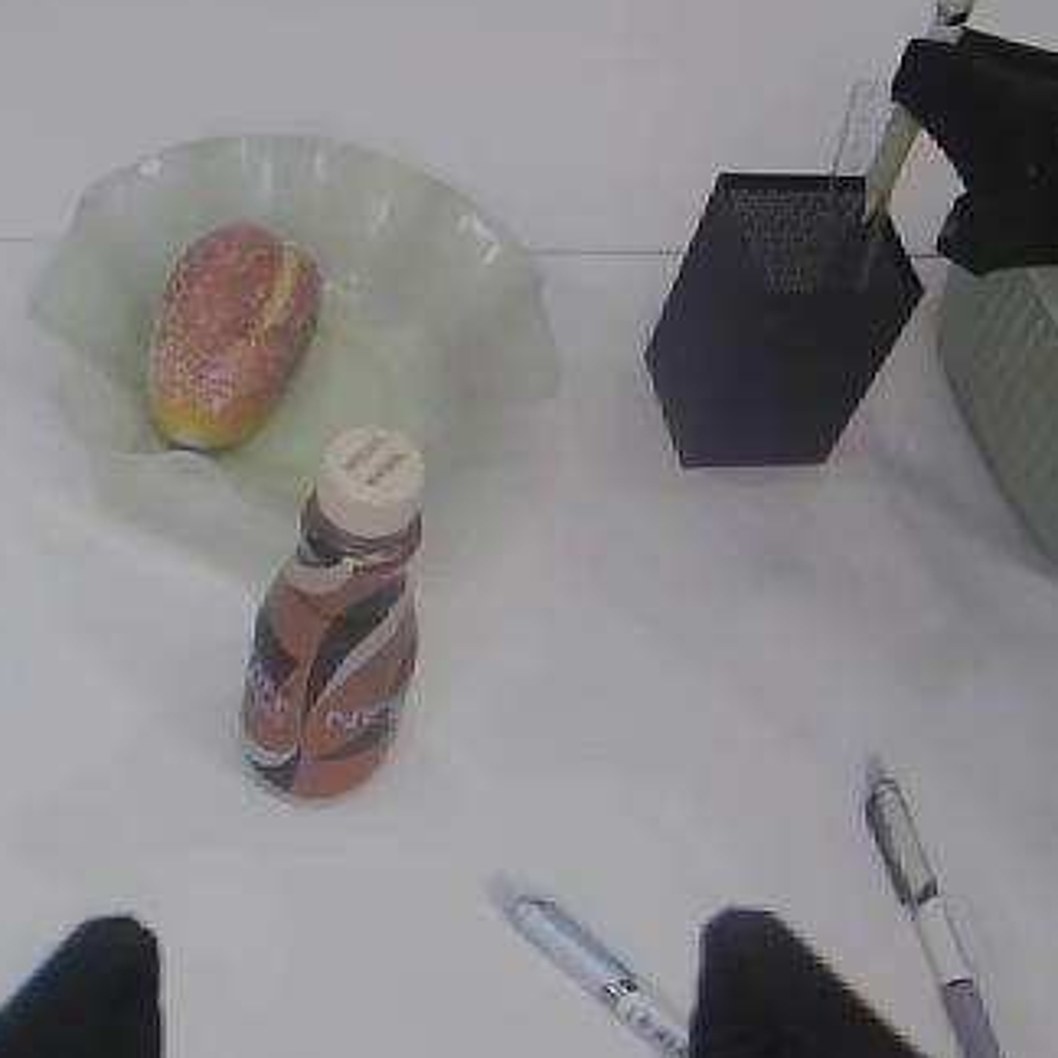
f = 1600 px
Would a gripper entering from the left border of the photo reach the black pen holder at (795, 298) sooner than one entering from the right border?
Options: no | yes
no
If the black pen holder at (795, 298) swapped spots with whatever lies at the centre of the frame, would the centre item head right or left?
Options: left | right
right
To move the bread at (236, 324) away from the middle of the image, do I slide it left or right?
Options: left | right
left
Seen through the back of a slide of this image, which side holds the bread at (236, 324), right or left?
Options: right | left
right
